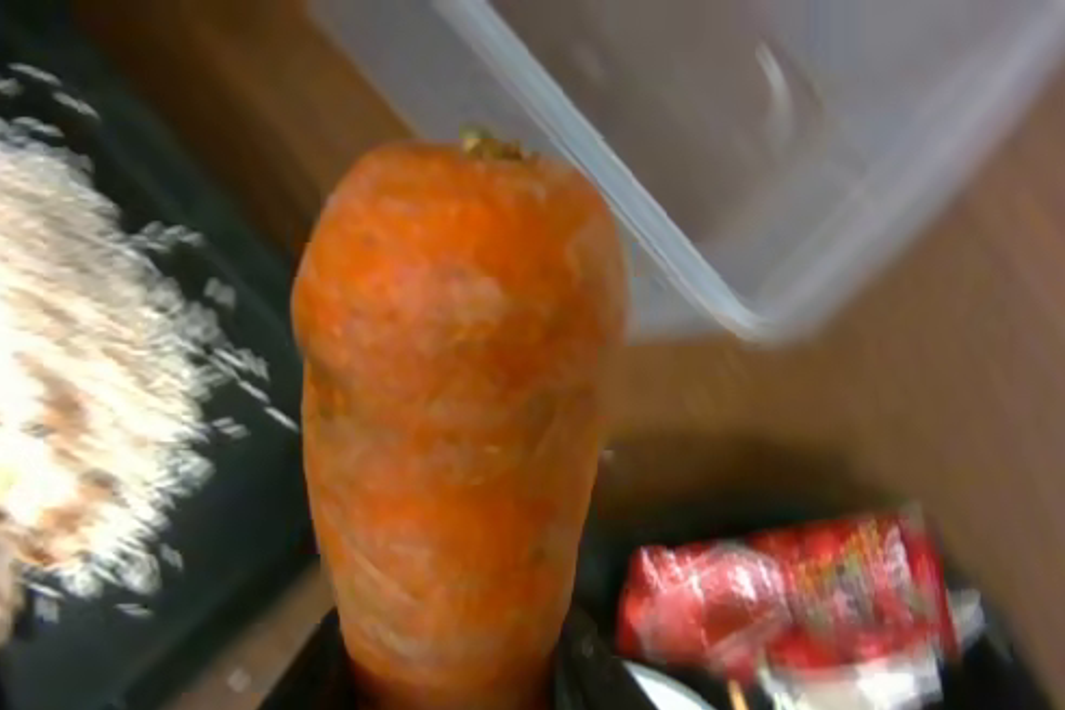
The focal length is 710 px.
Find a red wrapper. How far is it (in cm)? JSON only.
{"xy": [817, 596], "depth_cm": 27.7}
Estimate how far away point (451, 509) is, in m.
0.065
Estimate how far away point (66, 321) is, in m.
0.228
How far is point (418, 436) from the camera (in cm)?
6.2
